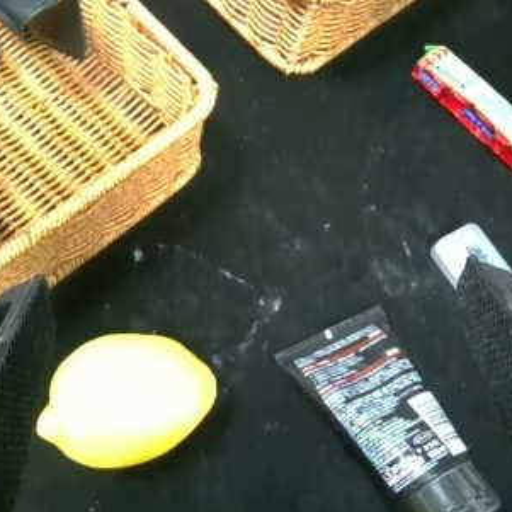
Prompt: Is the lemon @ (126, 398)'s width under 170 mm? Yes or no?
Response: Yes

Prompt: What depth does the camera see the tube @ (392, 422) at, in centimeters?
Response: 29.2 cm

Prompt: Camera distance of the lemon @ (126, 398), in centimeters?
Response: 25.7 cm

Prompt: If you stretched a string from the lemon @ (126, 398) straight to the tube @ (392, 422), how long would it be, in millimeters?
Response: 142 mm

